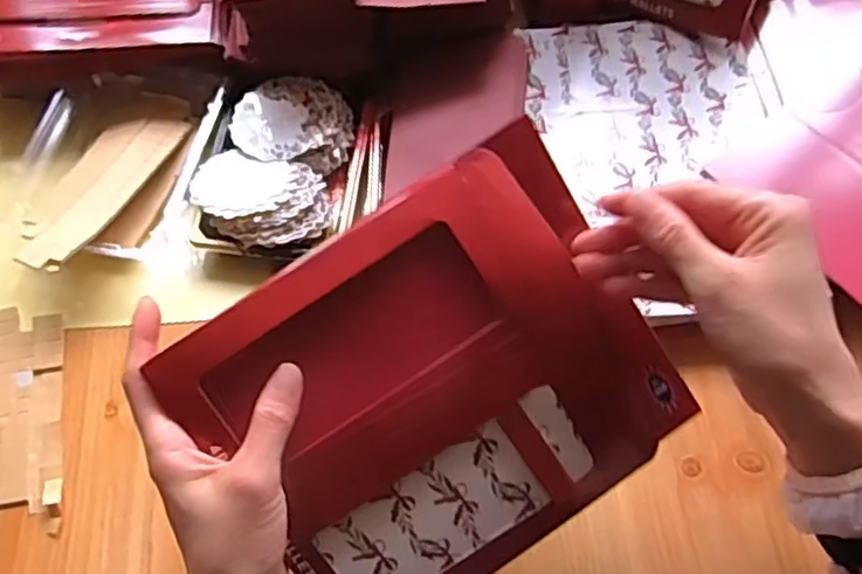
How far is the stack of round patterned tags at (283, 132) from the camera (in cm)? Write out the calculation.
Edges: (228, 126), (354, 126)
True size ≈ 9.6 cm
Apparent size = 354 - 228 = 126 px
Focal length ≈ 720 px
Depth = focal length * true size / apparent size = 720 * 9.6 / 126 = 54.9 cm
